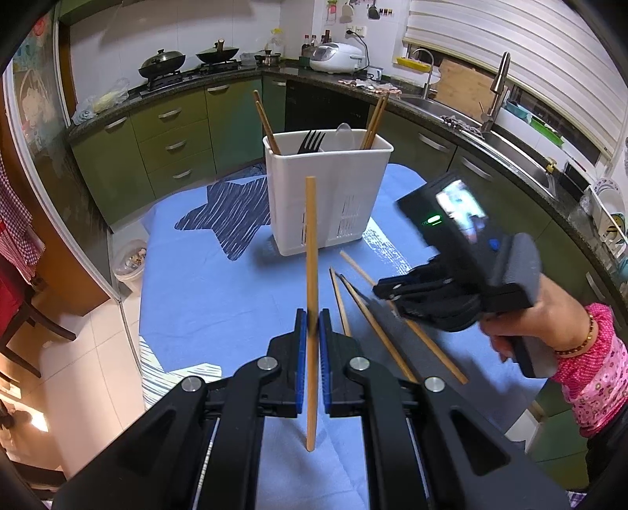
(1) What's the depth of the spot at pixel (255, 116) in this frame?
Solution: about 1438 mm
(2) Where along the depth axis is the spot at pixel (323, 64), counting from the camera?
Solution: about 1061 mm
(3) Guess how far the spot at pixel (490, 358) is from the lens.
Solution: about 250 mm
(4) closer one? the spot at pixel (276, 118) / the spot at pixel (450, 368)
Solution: the spot at pixel (450, 368)
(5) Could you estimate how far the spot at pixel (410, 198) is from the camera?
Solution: about 152 mm
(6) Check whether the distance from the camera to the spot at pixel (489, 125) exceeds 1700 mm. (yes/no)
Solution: no
